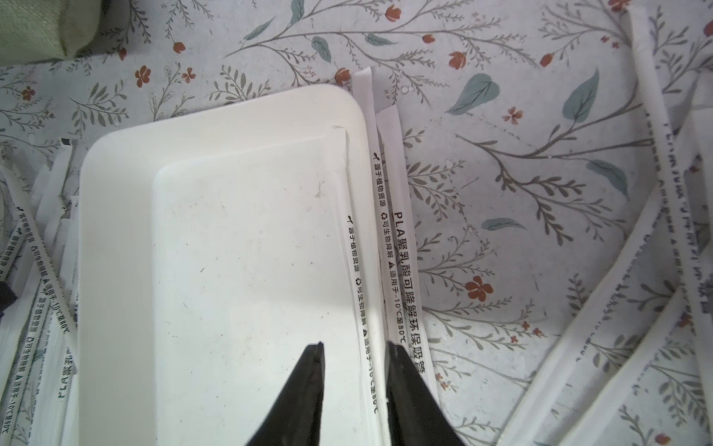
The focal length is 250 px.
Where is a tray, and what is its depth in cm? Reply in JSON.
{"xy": [115, 251], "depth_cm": 17.7}
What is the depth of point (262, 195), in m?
0.181
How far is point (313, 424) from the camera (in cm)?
8.0
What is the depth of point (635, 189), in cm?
14.2
